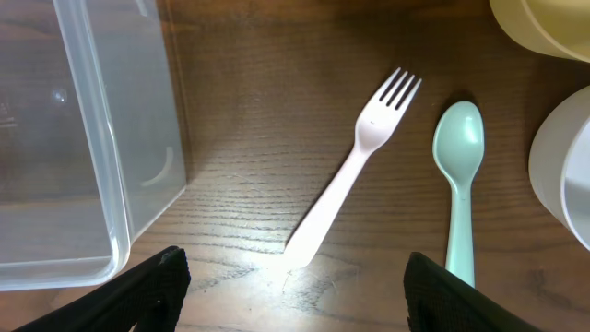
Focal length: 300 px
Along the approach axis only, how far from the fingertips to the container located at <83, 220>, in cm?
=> Around 12.7 cm to go.
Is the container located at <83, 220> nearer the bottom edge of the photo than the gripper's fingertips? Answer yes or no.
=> No.
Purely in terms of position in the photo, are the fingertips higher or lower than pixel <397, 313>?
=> In the photo, the fingertips appear higher than pixel <397, 313>.
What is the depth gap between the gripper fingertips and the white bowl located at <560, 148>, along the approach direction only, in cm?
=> Around 8.7 cm to go.
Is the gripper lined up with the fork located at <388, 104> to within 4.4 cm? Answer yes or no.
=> No.
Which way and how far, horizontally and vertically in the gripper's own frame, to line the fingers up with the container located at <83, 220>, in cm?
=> Move the gripper 17.0 cm to the left and 7.0 cm down.
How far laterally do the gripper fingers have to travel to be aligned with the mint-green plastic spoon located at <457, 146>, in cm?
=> Just about 10.9 cm to the right.
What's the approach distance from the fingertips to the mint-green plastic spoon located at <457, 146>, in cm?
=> 11.4 cm in the pointing direction.
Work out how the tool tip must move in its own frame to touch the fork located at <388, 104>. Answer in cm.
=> Using the gripper's own axes, the move from the fingertips to the fork located at <388, 104> is 6.4 cm to the right, 2.4 cm up and 12.9 cm forward.
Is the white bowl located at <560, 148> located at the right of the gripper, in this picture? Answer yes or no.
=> Yes.
